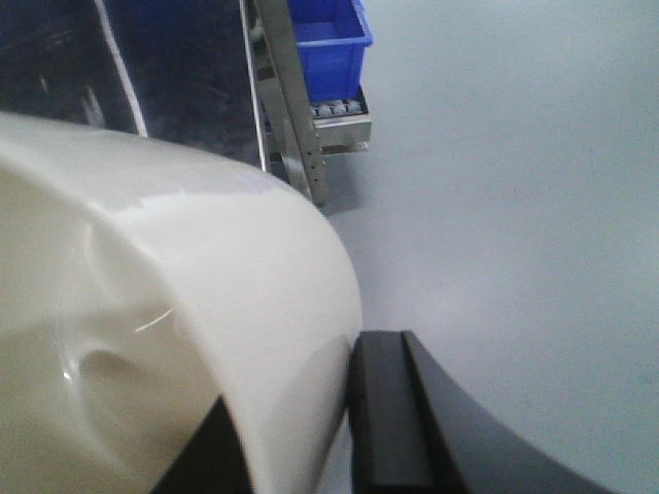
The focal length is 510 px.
Q: how far away is pixel column 236, row 351 from the camera in this shot
Give it in inches. Number only.
A: 3.1
Q: Could you work out the distance between pixel column 345, row 376 and pixel column 309, row 463? Give it in inches. Number only.
A: 0.9
Q: What distance separates pixel column 309, row 463 from the camera? Give it in inches. Number only.
A: 3.6
Q: Pixel column 459, row 128 is further than pixel column 150, row 330 by how much? Give it in inches. Number only.
A: 51.1
Q: How far is pixel column 601, row 244 from me, looking through this camera? Give it in inches. Number only.
A: 52.5
